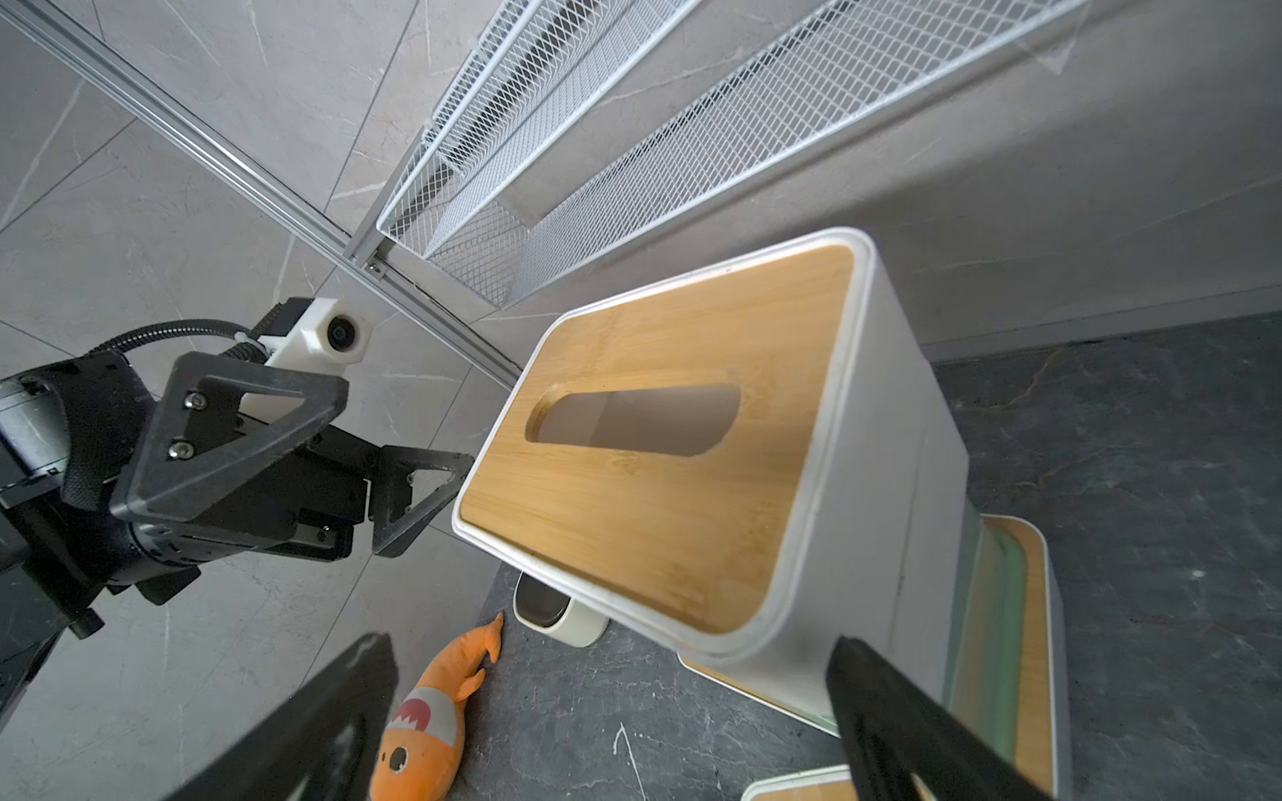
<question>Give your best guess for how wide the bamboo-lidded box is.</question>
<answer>approx. 0.110 m</answer>
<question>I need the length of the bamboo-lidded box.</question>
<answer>approx. 0.204 m</answer>
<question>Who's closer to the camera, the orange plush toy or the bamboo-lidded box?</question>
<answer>the bamboo-lidded box</answer>
